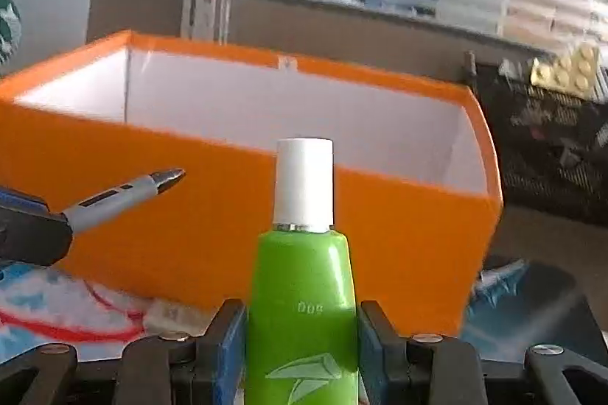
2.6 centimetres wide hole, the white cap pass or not yes
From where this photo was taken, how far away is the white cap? 13.6 centimetres
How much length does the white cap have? 2.2 centimetres
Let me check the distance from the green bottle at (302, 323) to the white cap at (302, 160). 4.0 centimetres
